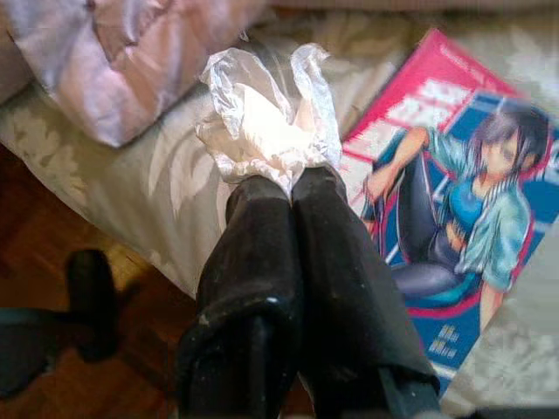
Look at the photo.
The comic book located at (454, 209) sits 21 cm from the camera.
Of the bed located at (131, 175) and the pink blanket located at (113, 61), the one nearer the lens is the pink blanket.
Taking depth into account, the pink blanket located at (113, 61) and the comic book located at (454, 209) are 22 cm apart.
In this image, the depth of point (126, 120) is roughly 22 cm.
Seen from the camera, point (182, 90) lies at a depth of 22 cm.
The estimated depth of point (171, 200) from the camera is 24 cm.
